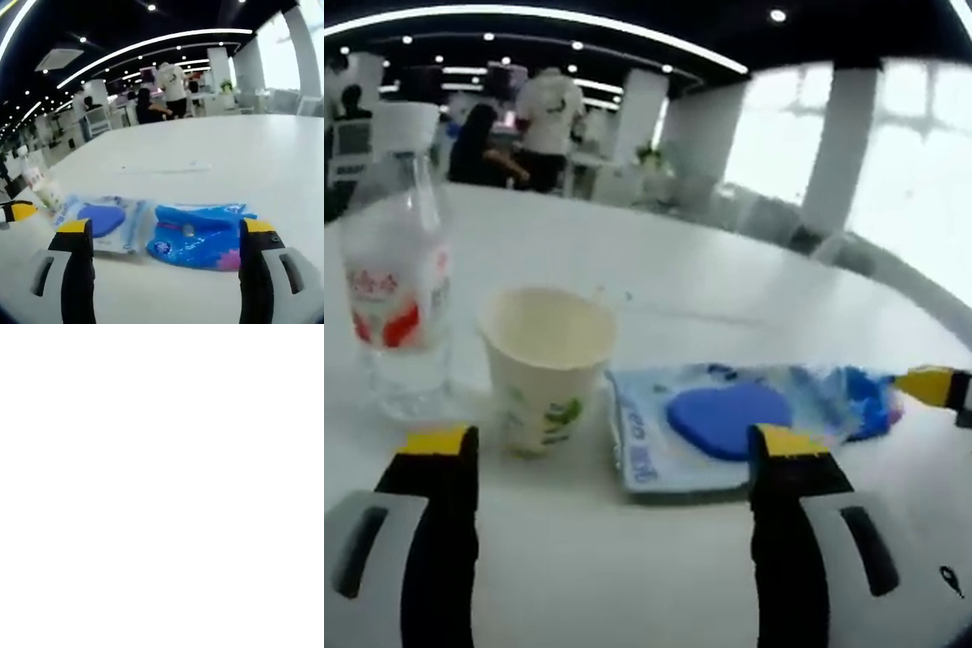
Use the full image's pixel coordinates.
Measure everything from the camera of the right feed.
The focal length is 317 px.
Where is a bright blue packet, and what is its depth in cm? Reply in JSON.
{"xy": [860, 396], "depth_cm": 24.8}
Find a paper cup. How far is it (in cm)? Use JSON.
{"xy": [546, 367], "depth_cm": 12.6}
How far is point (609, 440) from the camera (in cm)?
18.6
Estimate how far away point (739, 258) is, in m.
0.711
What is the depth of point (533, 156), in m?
2.245
